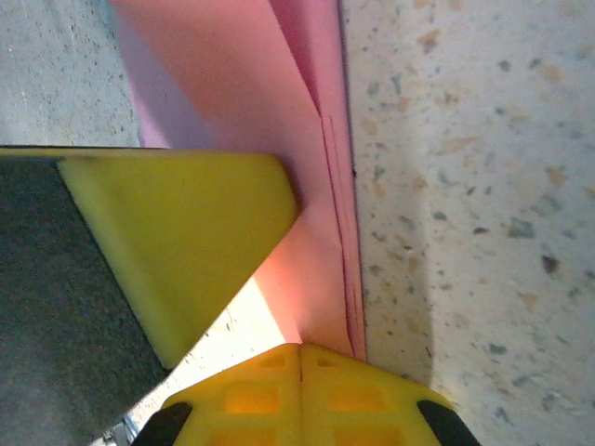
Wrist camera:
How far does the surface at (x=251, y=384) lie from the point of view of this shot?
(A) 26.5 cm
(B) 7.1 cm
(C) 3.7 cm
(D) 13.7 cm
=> B
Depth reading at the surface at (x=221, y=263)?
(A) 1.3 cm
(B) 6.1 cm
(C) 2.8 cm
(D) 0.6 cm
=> B
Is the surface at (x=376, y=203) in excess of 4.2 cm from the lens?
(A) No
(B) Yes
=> B
